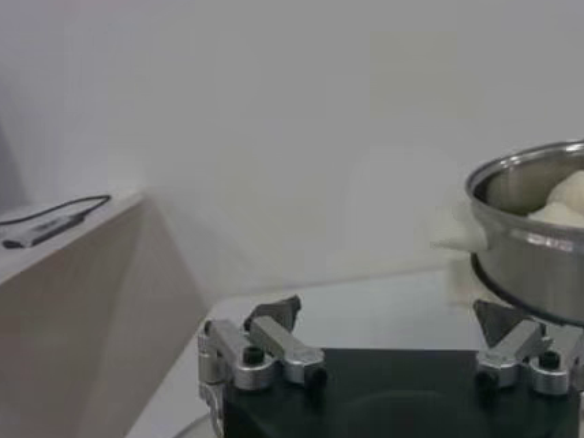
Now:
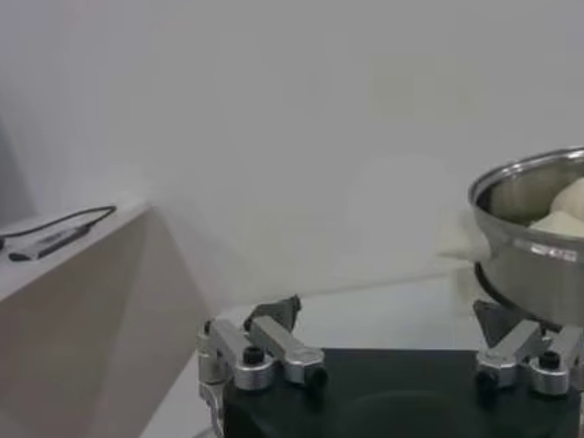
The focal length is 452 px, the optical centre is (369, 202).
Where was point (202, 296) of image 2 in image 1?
[197, 287]
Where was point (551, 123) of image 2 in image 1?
[549, 117]
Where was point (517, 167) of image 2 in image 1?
[515, 159]
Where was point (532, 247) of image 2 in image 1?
[529, 238]
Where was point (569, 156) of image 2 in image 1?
[567, 149]
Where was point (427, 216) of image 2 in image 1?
[424, 208]
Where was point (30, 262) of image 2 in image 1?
[24, 250]
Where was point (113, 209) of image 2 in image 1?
[109, 198]
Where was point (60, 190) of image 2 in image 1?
[55, 178]
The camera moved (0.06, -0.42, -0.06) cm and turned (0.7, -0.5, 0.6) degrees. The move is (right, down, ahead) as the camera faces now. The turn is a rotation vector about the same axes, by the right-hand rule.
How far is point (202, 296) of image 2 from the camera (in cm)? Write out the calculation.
Match in image 1: (197, 287)
Lens distortion: small
Without the rotation = (197, 287) rotated by (-0.7, 0.5, -0.6) degrees = (202, 294)
Parallax in y = 294 - 296 = -2 px, too small to triangulate
Estimated depth ≈ 73.0 cm
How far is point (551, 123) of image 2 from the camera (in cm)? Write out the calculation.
Match in image 1: (549, 117)
Lens distortion: small
Without the rotation = (549, 117) rotated by (-0.7, 0.5, -0.6) degrees = (552, 121)
Parallax in y = 121 - 123 = -2 px, too small to triangulate
Estimated depth ≈ 65.4 cm
